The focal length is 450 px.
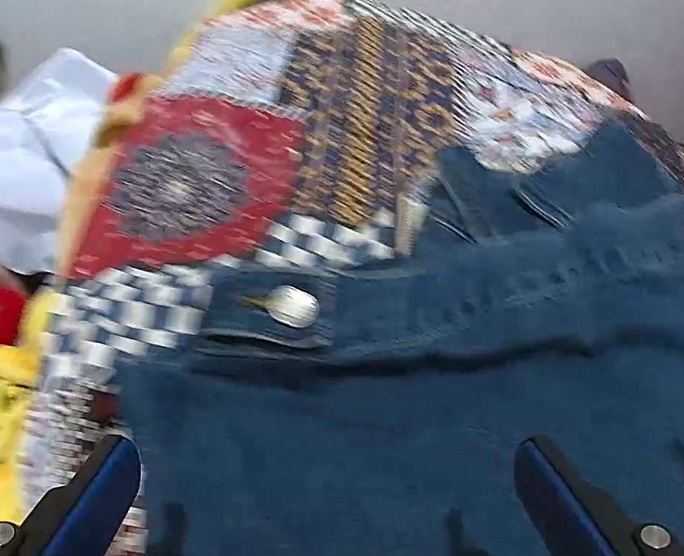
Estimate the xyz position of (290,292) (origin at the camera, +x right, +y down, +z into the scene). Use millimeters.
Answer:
(-23, 6, 203)

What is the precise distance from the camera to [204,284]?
9.90 inches

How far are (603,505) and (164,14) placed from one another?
1.415m

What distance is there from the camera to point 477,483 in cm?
17.8

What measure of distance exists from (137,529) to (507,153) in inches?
14.19

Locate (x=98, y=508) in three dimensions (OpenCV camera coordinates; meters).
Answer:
(-0.051, 0.047, 0.075)

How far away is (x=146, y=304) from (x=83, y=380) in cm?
6.2

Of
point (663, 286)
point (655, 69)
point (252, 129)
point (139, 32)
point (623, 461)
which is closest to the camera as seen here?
point (623, 461)

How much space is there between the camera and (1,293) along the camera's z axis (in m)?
0.328

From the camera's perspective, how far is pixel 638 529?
0.062 metres

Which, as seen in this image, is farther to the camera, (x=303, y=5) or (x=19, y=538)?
(x=303, y=5)

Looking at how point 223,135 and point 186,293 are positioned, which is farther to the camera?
point 223,135

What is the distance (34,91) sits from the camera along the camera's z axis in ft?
1.864

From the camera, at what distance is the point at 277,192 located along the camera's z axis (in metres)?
0.366

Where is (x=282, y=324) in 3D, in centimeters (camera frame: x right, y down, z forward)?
(-2.7, 2.0, 19.8)

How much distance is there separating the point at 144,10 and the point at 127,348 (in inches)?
49.52

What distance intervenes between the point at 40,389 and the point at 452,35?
61.1 centimetres

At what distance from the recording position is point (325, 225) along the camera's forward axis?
0.981 ft

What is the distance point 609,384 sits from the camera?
0.195 m

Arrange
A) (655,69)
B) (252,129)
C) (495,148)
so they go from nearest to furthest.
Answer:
1. (495,148)
2. (252,129)
3. (655,69)

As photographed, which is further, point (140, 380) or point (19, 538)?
point (140, 380)

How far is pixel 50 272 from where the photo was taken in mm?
429

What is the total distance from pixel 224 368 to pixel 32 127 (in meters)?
0.579
